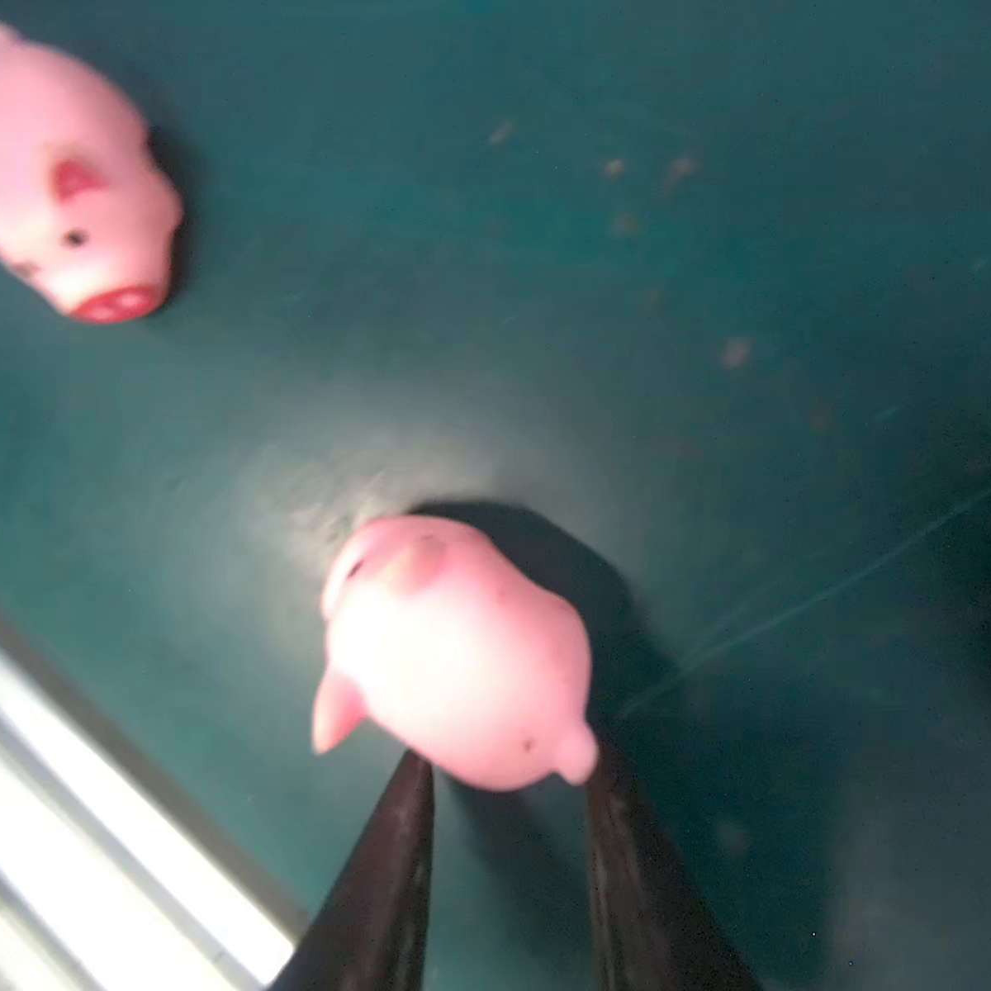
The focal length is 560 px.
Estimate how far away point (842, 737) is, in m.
0.089
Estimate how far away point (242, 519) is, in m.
0.116
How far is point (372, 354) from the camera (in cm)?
10.9
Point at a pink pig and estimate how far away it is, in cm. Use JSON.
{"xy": [76, 211], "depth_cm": 10.1}
